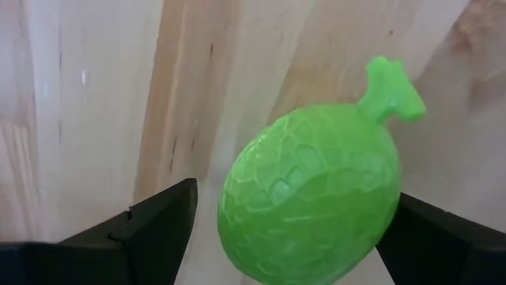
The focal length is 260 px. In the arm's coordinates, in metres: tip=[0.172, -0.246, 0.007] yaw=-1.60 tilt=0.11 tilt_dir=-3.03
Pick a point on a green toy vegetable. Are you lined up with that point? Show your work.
Green toy vegetable: pixel (310, 200)
Going straight down, the gripper lands at: (278, 189)
Offset right in the image ≈ 0.004 m
Offset up in the image ≈ 0.022 m (measured in the arm's xy plane; from this camera angle, the point appears below the landing spot)
Image right, in the arm's axes = (cos(yaw), sin(yaw)) = (cos(-1.60), sin(-1.60)) = (-0.029, -1.000)
Image up, in the arm's axes = (-sin(yaw), cos(yaw)) = (1.000, -0.029)
Move = offset right × image right + offset up × image up = 0.004 × (-0.029, -1.000) + 0.022 × (1.000, -0.029) = (0.022, -0.005) m
Target = tip + move = (0.172, -0.246) + (0.022, -0.005) = (0.194, -0.251) m
Distance to move = √(0.022² + (-0.005)²) = 0.023 m
Lined up (within 0.02 m)? 0.023 ≥ 0.02, so no
